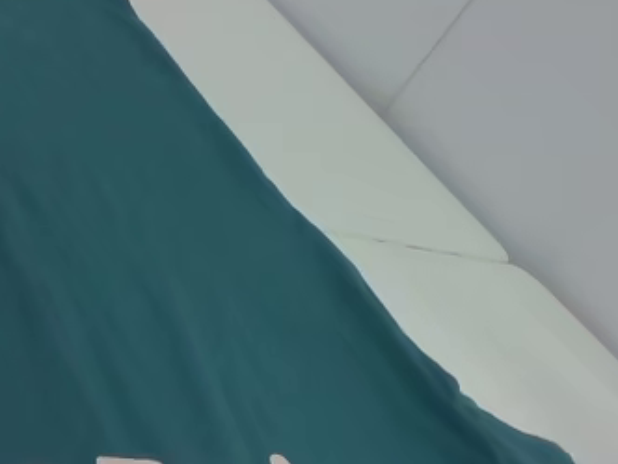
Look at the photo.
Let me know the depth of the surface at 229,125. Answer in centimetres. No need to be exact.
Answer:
73 centimetres
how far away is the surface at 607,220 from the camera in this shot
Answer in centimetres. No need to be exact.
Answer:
89 centimetres
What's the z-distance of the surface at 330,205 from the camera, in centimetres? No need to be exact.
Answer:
73 centimetres
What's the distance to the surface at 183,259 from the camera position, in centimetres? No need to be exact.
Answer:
53 centimetres
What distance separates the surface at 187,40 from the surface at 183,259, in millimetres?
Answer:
327 millimetres
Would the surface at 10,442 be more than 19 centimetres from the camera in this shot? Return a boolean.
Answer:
True
